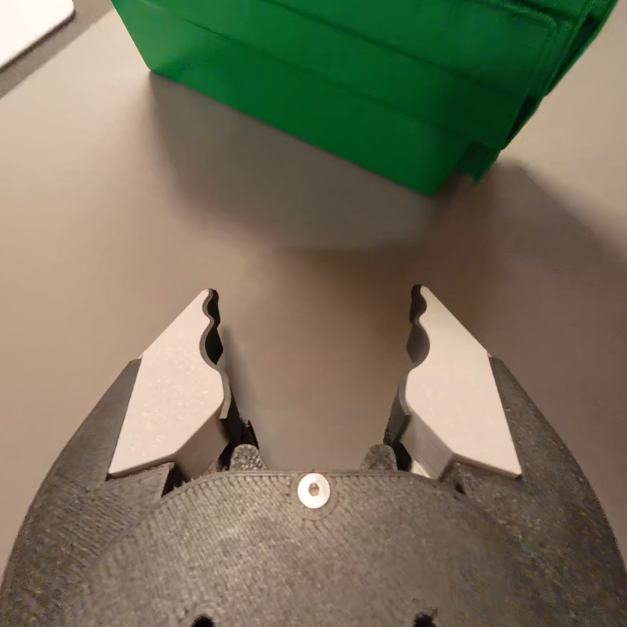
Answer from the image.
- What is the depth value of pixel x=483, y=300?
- I'd estimate 172 mm.
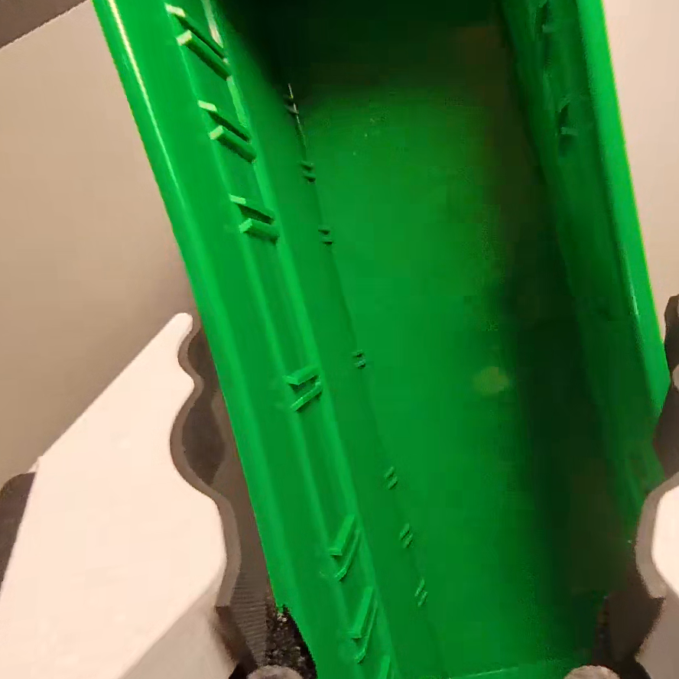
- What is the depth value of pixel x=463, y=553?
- I'd estimate 221 mm.
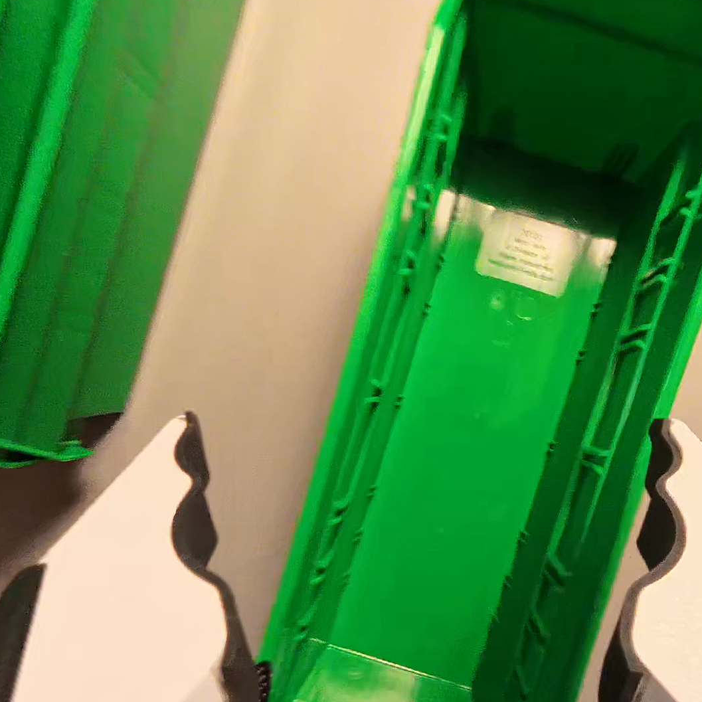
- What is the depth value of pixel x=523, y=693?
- I'd estimate 178 mm.
